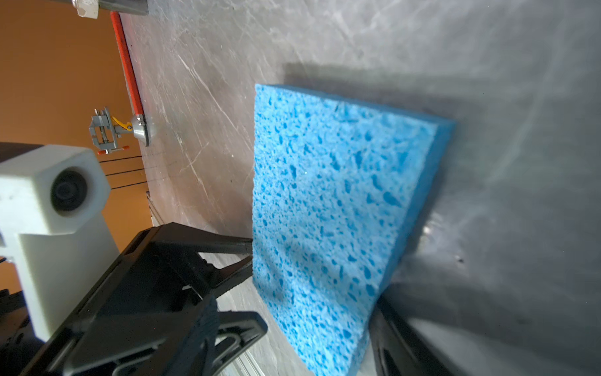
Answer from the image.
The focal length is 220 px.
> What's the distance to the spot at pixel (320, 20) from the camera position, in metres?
0.088
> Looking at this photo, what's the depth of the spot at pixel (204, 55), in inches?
6.7
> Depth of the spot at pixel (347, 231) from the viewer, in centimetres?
8.0
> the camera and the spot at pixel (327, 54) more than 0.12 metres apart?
no
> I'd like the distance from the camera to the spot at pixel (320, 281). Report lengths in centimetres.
9.8
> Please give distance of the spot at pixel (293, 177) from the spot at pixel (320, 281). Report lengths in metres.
0.044
